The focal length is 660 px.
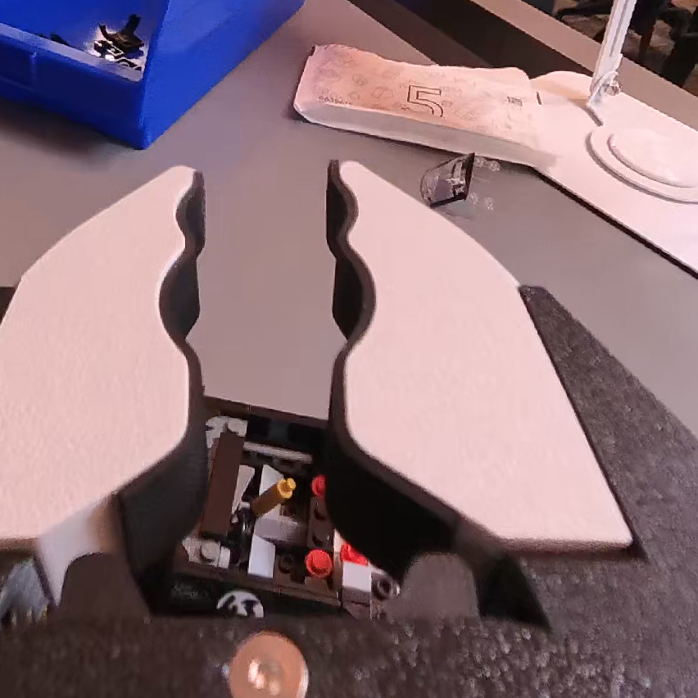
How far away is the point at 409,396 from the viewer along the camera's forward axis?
0.082m

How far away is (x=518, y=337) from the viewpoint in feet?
0.298

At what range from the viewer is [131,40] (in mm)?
397

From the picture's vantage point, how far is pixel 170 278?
94 millimetres

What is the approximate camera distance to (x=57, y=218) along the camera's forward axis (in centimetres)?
29.2

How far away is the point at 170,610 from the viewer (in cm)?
19.0
